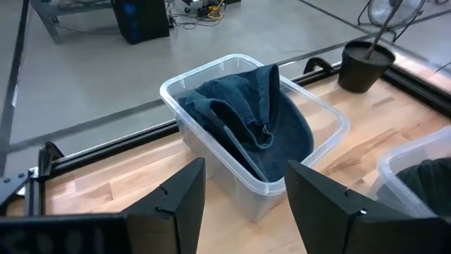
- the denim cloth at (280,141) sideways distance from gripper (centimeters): right: 7.8
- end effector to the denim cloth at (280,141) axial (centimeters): 25.6
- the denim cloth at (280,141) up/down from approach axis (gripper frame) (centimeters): down: 9.4
